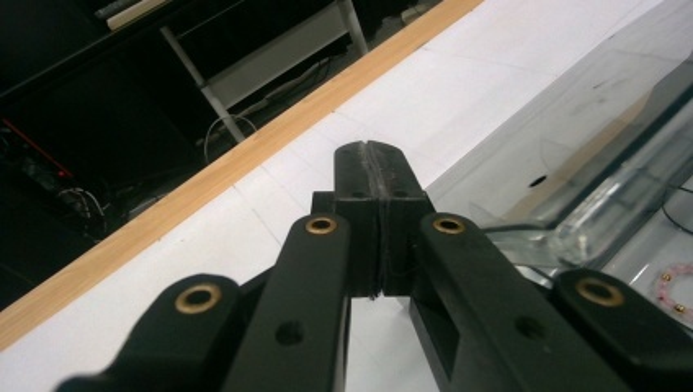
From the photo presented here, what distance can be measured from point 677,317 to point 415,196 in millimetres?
136

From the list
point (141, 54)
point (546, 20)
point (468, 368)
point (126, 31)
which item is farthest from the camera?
point (141, 54)

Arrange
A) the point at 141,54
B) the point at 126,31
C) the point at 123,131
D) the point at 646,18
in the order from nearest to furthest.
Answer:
the point at 646,18 → the point at 126,31 → the point at 141,54 → the point at 123,131

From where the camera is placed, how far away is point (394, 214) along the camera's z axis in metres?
0.092

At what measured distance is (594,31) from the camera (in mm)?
290

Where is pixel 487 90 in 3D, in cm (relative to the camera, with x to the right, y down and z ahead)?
(11.5, -8.7, 28.9)

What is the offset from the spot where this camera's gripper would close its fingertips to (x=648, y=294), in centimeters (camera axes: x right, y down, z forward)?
(12.5, 4.7, 4.4)

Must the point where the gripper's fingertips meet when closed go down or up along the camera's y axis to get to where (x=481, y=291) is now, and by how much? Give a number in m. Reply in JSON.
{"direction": "down", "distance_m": 0.021}

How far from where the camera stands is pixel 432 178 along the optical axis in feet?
0.805

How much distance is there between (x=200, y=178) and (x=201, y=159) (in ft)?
4.259

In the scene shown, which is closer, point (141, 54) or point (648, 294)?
point (648, 294)

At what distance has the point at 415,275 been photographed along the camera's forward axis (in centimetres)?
8.9

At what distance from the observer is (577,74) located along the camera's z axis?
0.263m

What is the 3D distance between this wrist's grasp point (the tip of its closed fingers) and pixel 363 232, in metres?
0.021

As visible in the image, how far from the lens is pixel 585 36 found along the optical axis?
0.952ft

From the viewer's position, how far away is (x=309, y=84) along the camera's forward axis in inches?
76.47

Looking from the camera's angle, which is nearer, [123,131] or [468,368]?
[468,368]

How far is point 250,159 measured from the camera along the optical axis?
38.5 centimetres

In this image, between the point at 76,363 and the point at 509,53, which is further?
the point at 509,53

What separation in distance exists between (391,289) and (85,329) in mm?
279

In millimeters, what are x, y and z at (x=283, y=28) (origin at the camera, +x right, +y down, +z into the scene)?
(-279, -739, 1549)

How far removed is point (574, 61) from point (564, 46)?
0.083ft

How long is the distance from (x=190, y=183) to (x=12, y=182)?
135.8cm

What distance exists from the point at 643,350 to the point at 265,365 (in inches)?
2.07

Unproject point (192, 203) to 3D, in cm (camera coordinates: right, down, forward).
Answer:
(-16.0, 0.7, 36.6)

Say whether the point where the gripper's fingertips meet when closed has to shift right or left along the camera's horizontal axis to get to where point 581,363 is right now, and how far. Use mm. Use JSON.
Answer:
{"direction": "right", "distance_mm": 26}

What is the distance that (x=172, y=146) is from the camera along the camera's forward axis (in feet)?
4.932
